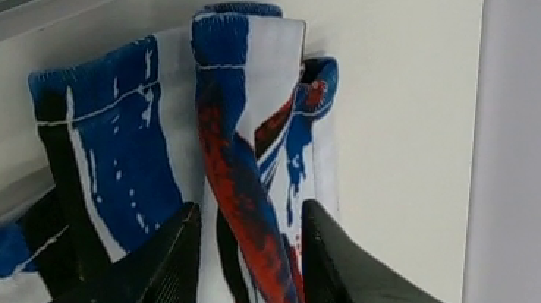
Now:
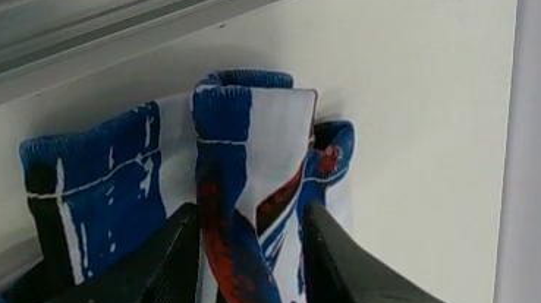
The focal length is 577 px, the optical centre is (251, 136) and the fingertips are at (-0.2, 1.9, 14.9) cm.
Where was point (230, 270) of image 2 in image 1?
[232, 190]
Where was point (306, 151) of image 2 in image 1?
[297, 80]
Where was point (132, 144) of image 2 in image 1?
[134, 75]
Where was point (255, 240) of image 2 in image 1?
[254, 161]
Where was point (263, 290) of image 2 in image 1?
[261, 209]
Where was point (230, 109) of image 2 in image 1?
[229, 34]
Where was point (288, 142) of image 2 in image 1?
[282, 67]
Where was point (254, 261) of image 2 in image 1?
[253, 181]
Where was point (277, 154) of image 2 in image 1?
[273, 77]
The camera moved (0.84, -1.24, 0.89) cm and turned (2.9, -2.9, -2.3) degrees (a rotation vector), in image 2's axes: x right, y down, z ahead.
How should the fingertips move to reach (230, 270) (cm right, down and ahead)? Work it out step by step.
In image 1: (232, 190)
Lens distortion: small
Corrected for the turn = (232, 190) rotated by (-2.9, 2.9, 2.3) degrees = (258, 219)
Parallax in y = 219 - 270 = -51 px
Pixels from centre = 219 - 136 = 83 px
Depth = (focal length * move down - pixels from centre * move ahead) / parallax = (577 * (-1.24) - 83 * 0.89) / (-51) = (-715.48 - 73.87) / (-51) = -789.35 / (-51) = 15.5 cm
Right of the camera = (x - centre x) * depth / focal length = (230 - 251) * 15.5 / 577 = -0.6 cm
Down from the camera = (y - centre y) * depth / focal length = (270 - 136) * 15.5 / 577 = 3.6 cm
From the fingertips = (right, down, depth) - fingertips = (-0.6, 3.6, 15.5) - (-0.2, 1.9, 14.9) = (-0.4, 1.7, 0.6) cm
Between the fingers? maybe
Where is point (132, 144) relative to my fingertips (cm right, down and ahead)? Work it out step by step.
In image 1: (134, 75)
Lens distortion: small
Corrected for the turn = (134, 75) rotated by (-2.9, 2.9, 2.3) degrees = (166, 101)
Parallax in y = 101 - 144 = -43 px
Pixels from centre = 101 - 136 = -35 px
Depth = (focal length * move down - pixels from centre * move ahead) / parallax = (577 * (-1.24) - (-35) * 0.89) / (-43) = (-715.48 - (-31.15)) / (-43) = -684.33 / (-43) = 15.9 cm
Right of the camera = (x - centre x) * depth / focal length = (132 - 251) * 15.9 / 577 = -3.3 cm
Down from the camera = (y - centre y) * depth / focal length = (144 - 136) * 15.9 / 577 = 0.2 cm
From the fingertips = (right, down, depth) - fingertips = (-3.3, 0.2, 15.9) - (-0.2, 1.9, 14.9) = (-3.1, -1.7, 1.0) cm
Between the fingers? no
